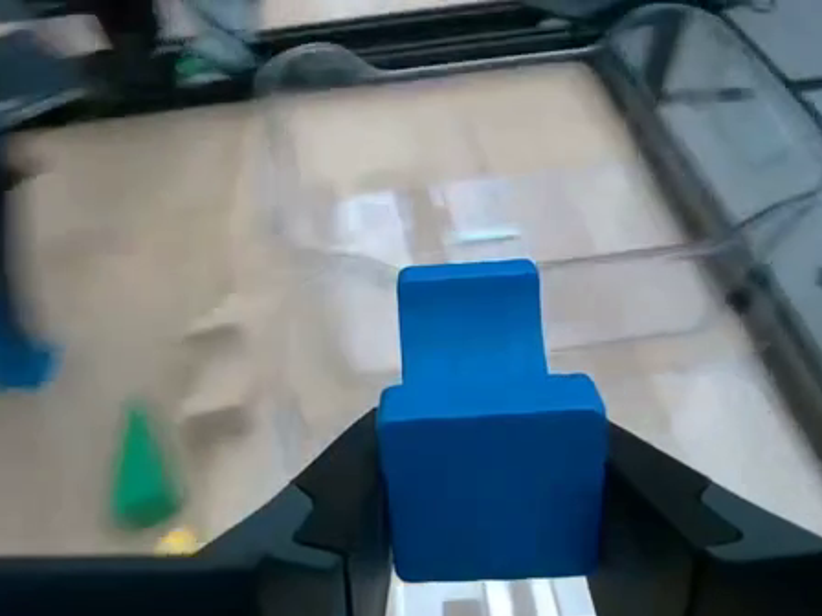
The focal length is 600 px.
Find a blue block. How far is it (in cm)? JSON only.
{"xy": [488, 424], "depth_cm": 7.8}
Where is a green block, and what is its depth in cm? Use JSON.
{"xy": [147, 501], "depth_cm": 26.5}
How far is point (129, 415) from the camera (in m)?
0.29
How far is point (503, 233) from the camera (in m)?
0.38
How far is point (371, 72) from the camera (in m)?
0.49
